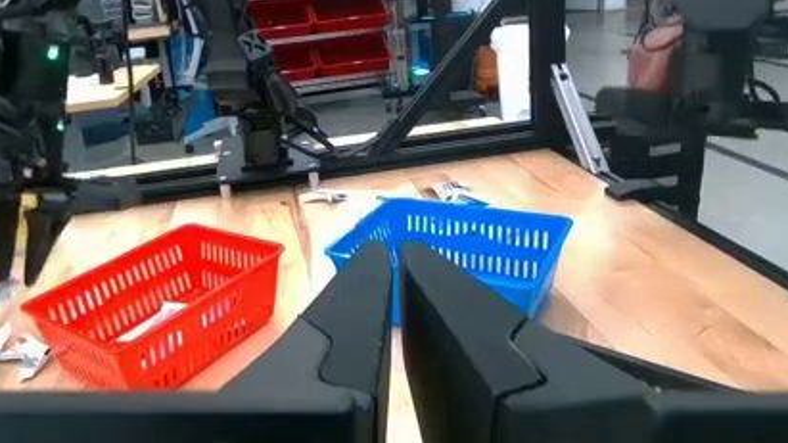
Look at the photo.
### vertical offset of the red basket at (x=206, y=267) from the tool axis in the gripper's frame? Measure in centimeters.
down by 19.7 cm

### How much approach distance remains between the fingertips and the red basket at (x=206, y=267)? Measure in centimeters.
about 35.3 cm

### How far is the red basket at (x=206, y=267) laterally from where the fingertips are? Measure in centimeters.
left by 12.2 cm

